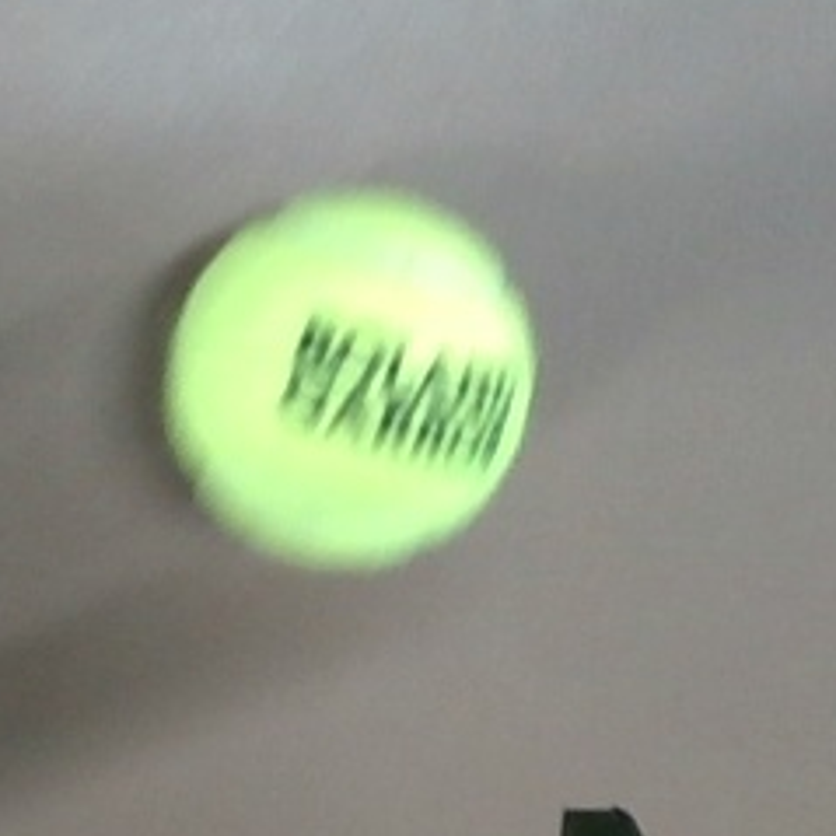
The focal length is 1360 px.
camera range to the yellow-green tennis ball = 9.3 inches
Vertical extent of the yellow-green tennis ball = 2.0 inches
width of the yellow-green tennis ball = 2.6 inches
